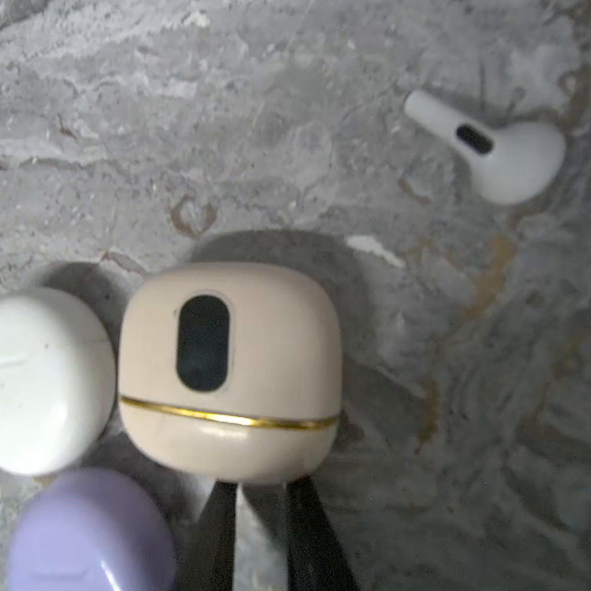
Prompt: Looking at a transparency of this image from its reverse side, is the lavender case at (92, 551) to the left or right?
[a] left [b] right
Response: b

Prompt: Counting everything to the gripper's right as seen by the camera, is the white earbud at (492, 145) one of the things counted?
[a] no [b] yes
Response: b

